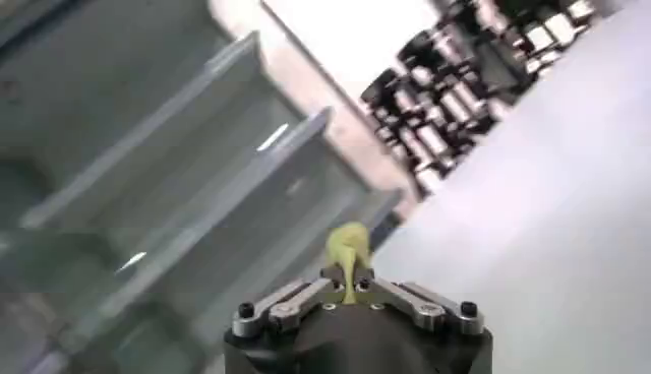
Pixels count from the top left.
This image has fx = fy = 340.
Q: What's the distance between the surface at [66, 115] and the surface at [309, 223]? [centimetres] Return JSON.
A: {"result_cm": 104.0}
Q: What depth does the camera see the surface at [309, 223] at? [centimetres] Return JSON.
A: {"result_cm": 140.7}
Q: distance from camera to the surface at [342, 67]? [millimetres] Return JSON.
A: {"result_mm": 1696}
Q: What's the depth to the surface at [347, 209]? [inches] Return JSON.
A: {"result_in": 56.3}
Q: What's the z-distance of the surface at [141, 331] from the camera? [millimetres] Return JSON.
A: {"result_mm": 1093}
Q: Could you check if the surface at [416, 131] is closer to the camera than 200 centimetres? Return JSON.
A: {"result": true}
